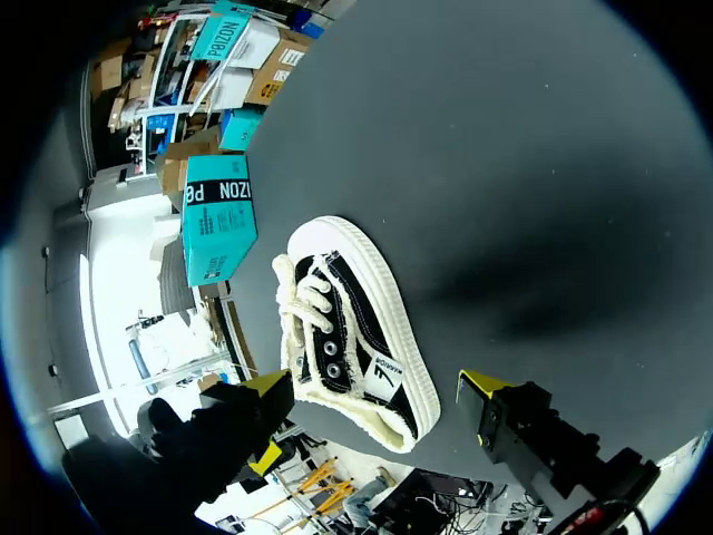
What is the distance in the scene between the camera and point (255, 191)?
0.417m

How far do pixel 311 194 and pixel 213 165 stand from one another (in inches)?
12.13

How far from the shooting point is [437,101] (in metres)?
0.150

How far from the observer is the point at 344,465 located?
2239 mm

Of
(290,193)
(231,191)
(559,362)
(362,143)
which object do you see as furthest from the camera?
(231,191)

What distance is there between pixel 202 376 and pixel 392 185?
193.2 centimetres

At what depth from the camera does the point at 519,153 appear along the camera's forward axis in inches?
4.80

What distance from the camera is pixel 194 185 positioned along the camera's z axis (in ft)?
1.109

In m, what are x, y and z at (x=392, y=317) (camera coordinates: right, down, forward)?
(0.019, 0.029, 0.206)

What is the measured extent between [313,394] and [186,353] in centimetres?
306.6

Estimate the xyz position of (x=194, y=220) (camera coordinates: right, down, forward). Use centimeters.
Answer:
(-33.4, -12.0, 33.6)

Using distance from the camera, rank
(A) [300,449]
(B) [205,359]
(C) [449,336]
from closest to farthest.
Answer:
(C) [449,336] → (B) [205,359] → (A) [300,449]

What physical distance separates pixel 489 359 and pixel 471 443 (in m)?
0.107

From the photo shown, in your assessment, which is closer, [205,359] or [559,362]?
[559,362]

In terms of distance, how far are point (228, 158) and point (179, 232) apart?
2.864m

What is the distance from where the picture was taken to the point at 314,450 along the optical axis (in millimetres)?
2721

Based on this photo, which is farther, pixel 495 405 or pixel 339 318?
pixel 339 318

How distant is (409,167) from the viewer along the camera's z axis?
18.6 cm

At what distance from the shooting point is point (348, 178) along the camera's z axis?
23.7 cm

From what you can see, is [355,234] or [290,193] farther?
[290,193]

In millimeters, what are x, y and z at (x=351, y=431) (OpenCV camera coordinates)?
(-34, 250, 339)

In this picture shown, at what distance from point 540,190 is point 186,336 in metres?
3.231

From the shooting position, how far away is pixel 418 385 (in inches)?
7.90
